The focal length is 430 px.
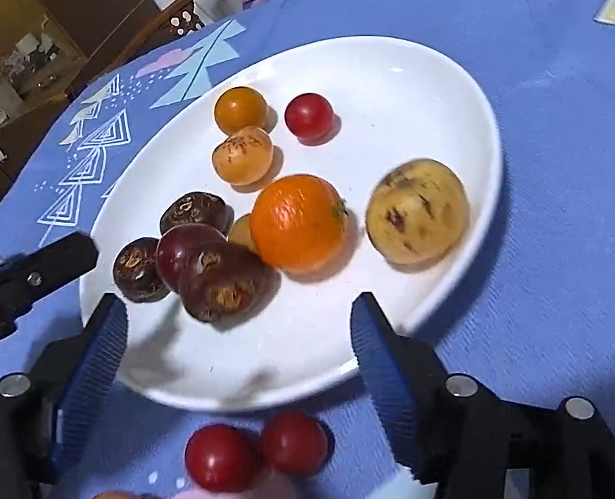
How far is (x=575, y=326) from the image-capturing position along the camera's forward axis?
0.503 feet

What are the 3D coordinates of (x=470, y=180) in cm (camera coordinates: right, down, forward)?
(7.4, -2.9, 18.4)

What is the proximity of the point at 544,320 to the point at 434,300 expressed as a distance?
5.9 centimetres

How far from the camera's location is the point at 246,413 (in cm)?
19.4

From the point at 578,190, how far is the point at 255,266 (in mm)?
164

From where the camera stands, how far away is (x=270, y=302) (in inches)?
8.46

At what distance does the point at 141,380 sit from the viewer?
0.185 metres

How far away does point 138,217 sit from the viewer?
292mm

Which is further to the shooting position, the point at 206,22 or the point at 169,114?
the point at 206,22

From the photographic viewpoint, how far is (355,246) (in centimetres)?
21.4

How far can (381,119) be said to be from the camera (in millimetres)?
258

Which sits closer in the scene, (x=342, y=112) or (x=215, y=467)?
(x=215, y=467)

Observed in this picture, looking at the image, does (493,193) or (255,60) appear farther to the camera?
(255,60)

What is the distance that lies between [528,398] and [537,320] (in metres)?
0.033

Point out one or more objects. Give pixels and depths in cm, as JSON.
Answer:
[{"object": "dark red plum", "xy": [186, 249], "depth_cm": 20.5}, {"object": "speckled orange fruit", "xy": [242, 154], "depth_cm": 25.0}, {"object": "blue tablecloth", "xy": [590, 260], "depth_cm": 16.4}, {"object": "spotted yellow fruit", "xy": [418, 211], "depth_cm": 16.0}, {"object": "small red tomato", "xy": [309, 116], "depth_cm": 25.6}, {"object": "small orange fruit", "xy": [240, 109], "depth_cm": 28.1}]

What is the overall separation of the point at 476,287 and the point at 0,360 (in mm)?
357

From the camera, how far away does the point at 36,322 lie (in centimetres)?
30.2

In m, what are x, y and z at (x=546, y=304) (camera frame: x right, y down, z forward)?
(0.103, 0.026, 0.165)
